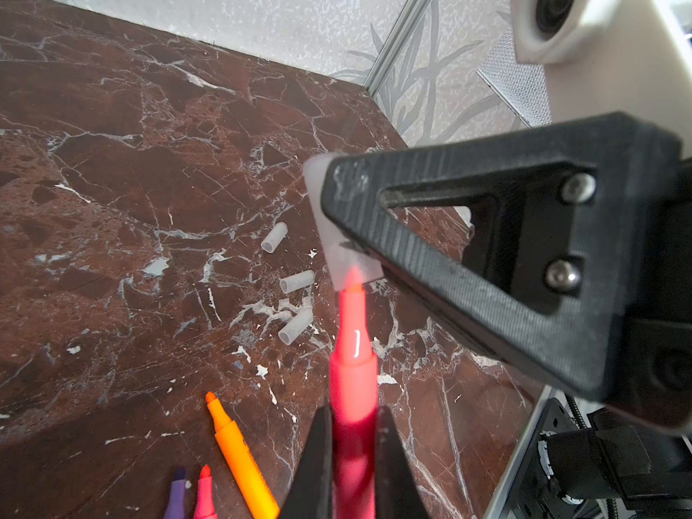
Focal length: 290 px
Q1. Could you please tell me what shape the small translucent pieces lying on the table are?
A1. They are short, tube-like cylinders.

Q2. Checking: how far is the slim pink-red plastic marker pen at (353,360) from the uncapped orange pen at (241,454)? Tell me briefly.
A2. Roughly 7 inches in a straight line.

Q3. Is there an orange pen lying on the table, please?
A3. Yes, there is.

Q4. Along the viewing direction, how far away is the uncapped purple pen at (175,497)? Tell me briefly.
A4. Approximately 7 inches.

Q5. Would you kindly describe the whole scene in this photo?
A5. A gripper at the bottom of the view holds a bright pink-red pen upright, while a black gripper coming from the right holds a translucent cap at its tip. Below them is a dark reddish-brown surface with pale veins, where more pens and small translucent pieces are lying. A pale wall with a leaf-like pattern is visible in the background.

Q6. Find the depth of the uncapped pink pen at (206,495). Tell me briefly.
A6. 7 inches.

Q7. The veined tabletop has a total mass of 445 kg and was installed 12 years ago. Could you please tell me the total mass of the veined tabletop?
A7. 445 kg

